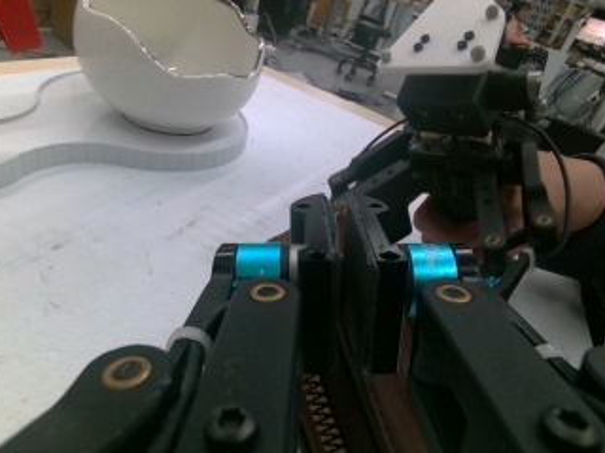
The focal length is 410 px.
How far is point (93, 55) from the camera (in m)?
0.270
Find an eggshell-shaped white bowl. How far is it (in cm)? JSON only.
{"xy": [169, 51], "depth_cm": 37.1}
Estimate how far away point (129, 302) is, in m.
0.195
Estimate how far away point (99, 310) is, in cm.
18.7
